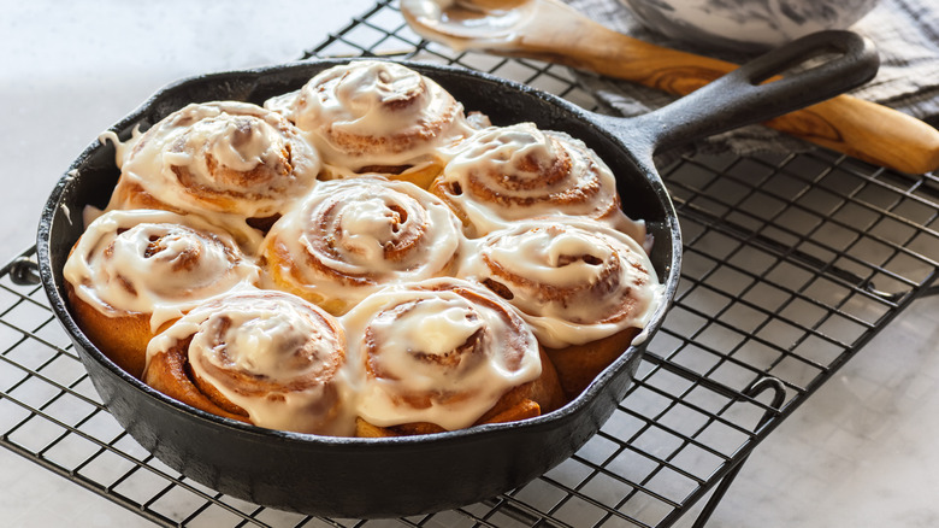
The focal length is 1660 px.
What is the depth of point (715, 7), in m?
0.925
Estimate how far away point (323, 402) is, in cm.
62.8
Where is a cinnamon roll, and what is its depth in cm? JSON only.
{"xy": [446, 361], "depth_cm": 63.3}
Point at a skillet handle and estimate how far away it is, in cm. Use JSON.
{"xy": [760, 93], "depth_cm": 80.7}
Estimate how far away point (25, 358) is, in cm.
82.4
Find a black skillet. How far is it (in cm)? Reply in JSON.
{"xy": [441, 453], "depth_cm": 61.4}
